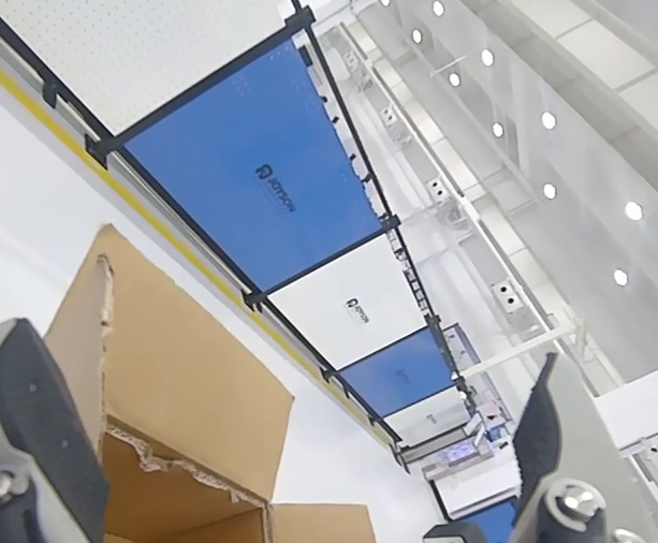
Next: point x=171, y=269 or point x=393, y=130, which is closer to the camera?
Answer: point x=171, y=269
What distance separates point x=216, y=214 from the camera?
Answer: approx. 2.92 m
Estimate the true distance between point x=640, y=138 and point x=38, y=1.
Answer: approx. 8.76 m
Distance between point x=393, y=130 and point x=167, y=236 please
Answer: approx. 8.44 m
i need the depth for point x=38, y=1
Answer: approx. 1.94 m
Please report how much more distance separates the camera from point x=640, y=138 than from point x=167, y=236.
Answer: approx. 5.59 m
